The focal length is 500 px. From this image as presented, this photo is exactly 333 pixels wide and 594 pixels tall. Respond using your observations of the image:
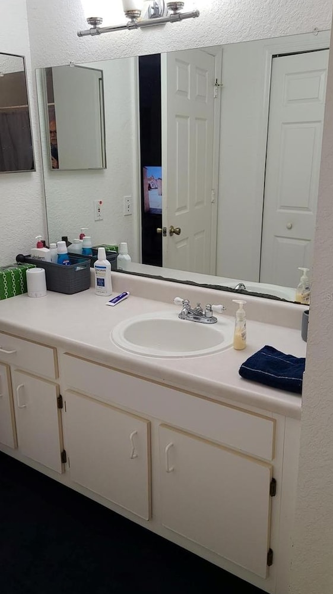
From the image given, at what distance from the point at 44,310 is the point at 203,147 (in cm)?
88

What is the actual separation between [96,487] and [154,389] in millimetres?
538

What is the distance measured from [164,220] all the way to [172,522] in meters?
1.11

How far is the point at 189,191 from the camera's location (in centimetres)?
192

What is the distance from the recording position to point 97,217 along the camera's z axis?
88.9 inches

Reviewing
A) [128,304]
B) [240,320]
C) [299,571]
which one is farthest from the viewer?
[128,304]

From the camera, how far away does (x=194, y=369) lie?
146 cm

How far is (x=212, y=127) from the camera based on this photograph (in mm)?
1797

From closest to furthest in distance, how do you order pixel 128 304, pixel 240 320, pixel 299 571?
1. pixel 299 571
2. pixel 240 320
3. pixel 128 304

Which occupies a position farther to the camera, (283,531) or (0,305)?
(0,305)

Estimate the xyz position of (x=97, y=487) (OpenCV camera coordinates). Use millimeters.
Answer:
(-250, 684, 1803)

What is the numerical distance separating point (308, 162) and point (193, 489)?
110cm

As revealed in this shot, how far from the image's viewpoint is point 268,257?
5.91ft

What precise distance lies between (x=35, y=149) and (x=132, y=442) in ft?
4.70

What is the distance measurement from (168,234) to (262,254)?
1.36 ft

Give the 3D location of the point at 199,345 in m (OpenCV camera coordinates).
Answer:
(0.12, 0.17, 1.79)

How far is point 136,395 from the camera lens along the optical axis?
158cm

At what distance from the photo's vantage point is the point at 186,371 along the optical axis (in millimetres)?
1445

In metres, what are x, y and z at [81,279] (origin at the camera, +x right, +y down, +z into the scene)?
(-0.37, -0.08, 2.21)

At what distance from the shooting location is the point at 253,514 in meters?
1.42

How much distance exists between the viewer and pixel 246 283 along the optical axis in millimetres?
1876

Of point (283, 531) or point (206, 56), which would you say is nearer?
point (283, 531)

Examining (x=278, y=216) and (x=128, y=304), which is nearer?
(x=278, y=216)
